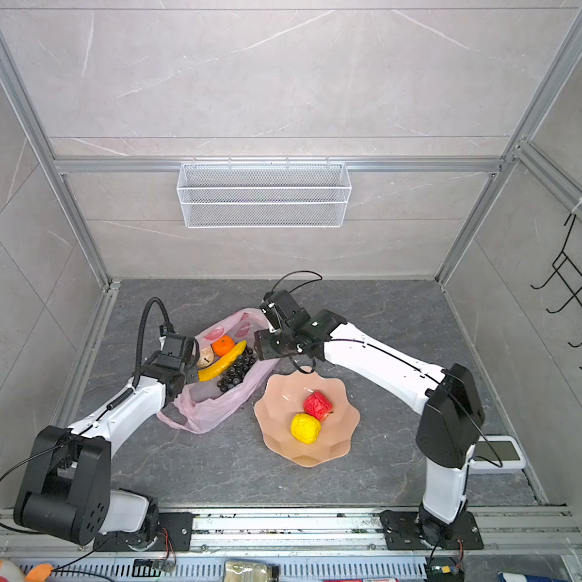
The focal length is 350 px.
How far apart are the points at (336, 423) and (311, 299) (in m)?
0.433
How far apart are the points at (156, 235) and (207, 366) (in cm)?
45.9
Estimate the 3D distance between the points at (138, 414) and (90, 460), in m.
0.131
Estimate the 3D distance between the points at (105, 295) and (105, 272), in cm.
8.4
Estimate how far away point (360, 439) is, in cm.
88.1
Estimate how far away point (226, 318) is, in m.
0.967
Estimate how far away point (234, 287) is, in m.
1.214
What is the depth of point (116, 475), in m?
0.830
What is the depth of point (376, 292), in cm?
120.4
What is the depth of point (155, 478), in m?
0.823
